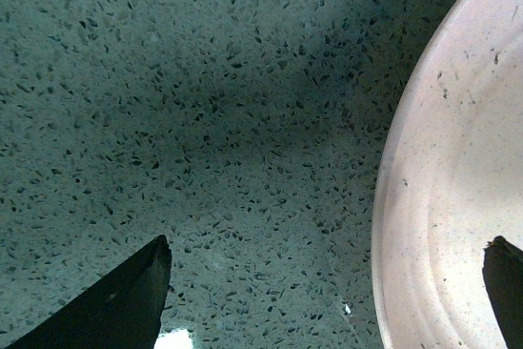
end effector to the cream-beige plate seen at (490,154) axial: 0.044 m
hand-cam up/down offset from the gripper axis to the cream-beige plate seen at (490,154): 0.006 m up
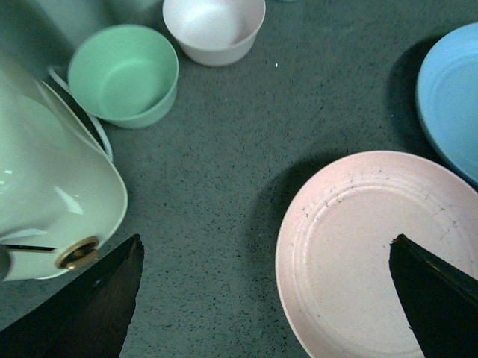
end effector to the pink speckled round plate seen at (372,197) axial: 0.191 m
